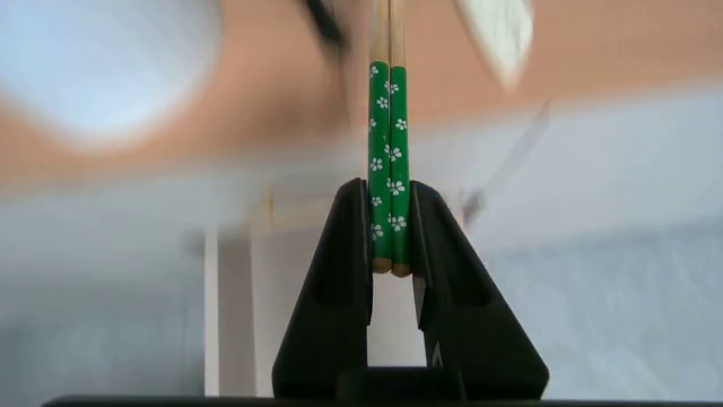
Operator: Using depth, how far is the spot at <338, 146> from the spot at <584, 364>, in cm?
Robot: 93.0cm.
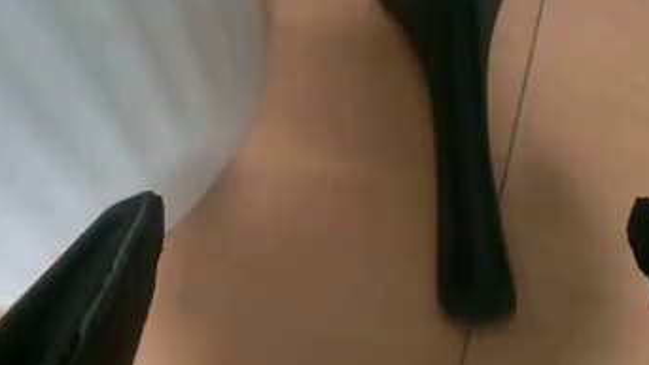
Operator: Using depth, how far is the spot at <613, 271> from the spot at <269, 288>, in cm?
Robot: 11.3cm.
